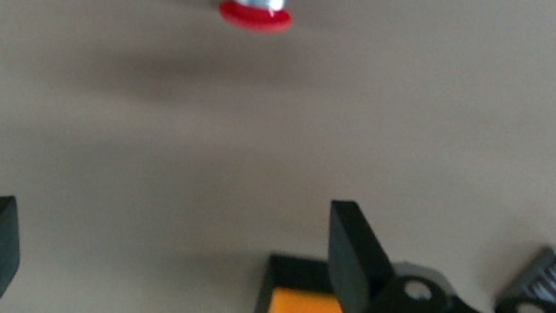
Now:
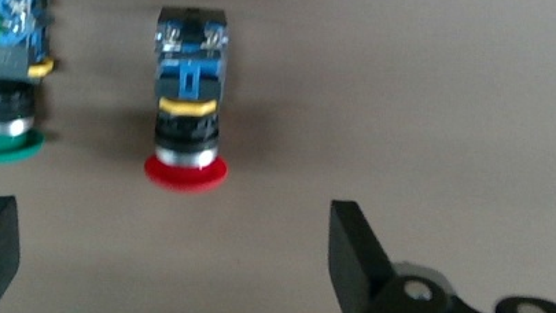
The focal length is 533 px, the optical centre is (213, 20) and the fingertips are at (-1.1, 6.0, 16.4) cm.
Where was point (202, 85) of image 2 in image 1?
out of view
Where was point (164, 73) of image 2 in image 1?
out of view
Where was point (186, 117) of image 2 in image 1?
out of view
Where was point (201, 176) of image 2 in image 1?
[270, 18]
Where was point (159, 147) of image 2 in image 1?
out of view
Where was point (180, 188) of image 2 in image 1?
[250, 26]
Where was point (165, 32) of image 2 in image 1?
out of view
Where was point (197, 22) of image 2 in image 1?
out of view
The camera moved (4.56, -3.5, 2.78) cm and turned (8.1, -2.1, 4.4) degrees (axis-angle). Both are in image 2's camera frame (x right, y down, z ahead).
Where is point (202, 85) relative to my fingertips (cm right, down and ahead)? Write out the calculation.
Match in image 1: out of view, so can't triangulate
Depth by eye ≈ 22.2 cm
Right of the camera = (x − centre x) × depth ÷ focal length = (202 − 213) × 22.2 ÷ 533 = -0.5 cm
Down from the camera = (y − centre y) × depth ÷ focal length = (85 − 20) × 22.2 ÷ 533 = 2.7 cm
Offset = (right, down, depth) − fingertips = (-0.5, 2.7, 22.2) − (-1.1, 6.0, 16.4) = (0.6, -3.3, 5.8) cm
Is that point where the fingertips would close? no
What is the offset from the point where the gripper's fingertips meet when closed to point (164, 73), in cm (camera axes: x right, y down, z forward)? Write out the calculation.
Match in image 1: out of view, so can't triangulate
Depth by eye ≈ 22.3 cm
Right of the camera = (x − centre x) × depth ÷ focal length = (164 − 213) × 22.3 ÷ 533 = -2.1 cm
Down from the camera = (y − centre y) × depth ÷ focal length = (73 − 20) × 22.3 ÷ 533 = 2.2 cm
Offset = (right, down, depth) − fingertips = (-2.1, 2.2, 22.3) − (-1.1, 6.0, 16.4) = (-1.0, -3.8, 5.9) cm
Is that point where the fingertips would close? no
